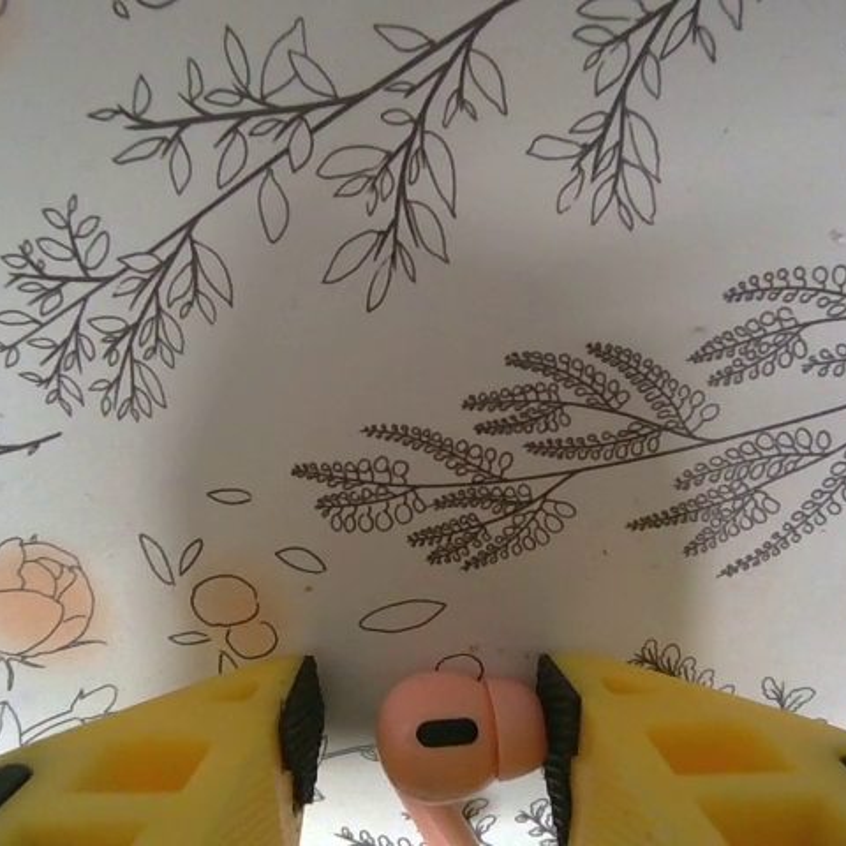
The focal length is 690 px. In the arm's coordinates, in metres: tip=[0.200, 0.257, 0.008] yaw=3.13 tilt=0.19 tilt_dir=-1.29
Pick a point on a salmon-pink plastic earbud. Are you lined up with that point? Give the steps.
Salmon-pink plastic earbud: pixel (453, 732)
Where the gripper would land: (429, 684)
Error right in the image ~ 0.003 m
Error up in the image ~ -0.001 m
Image right, in the arm's axes = (cos(yaw), sin(yaw)) = (cos(3.13), sin(3.13)) = (-1.000, 0.012)
Image up, in the arm's axes = (-sin(yaw), cos(yaw)) = (-0.012, -1.000)
Move = error right * image right + error up * image up = 0.003 * (-1.000, 0.012) + (-0.001) * (-0.012, -1.000) = (-0.003, 0.001) m
Goal = tip + move = (0.200, 0.257) + (-0.003, 0.001) = (0.197, 0.258) m
Distance to move = sqrt((-0.003)**2 + 0.001**2) = 0.003 m
Lined up (within 0.02 m)? 0.003 < 0.02, so yes
